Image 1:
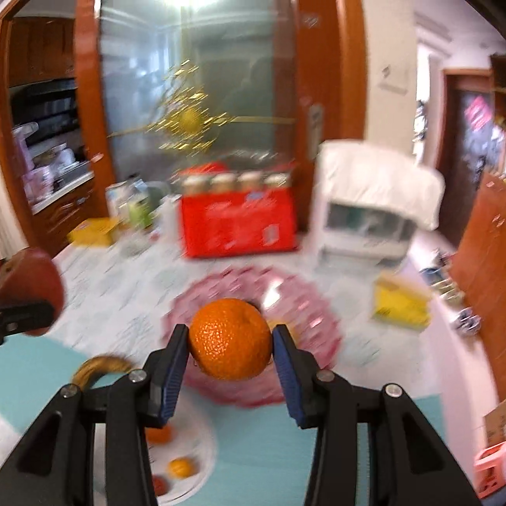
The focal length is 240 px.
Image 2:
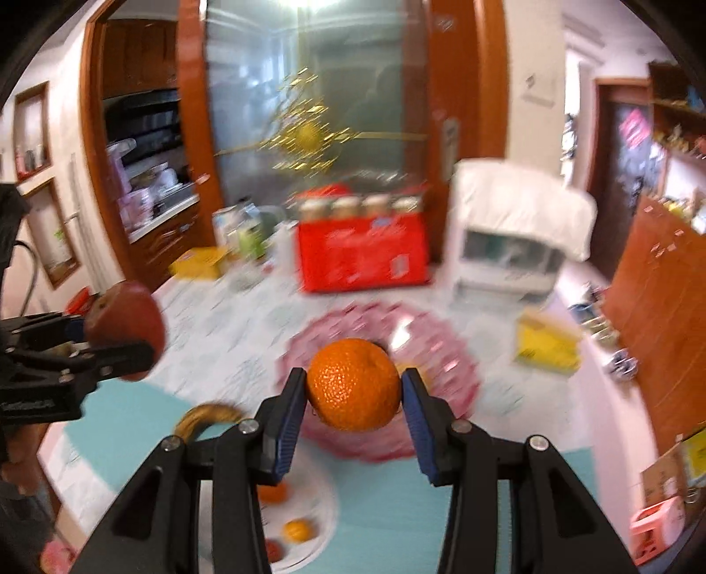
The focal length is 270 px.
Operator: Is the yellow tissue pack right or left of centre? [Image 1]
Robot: Right
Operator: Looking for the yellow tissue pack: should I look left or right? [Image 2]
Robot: Right
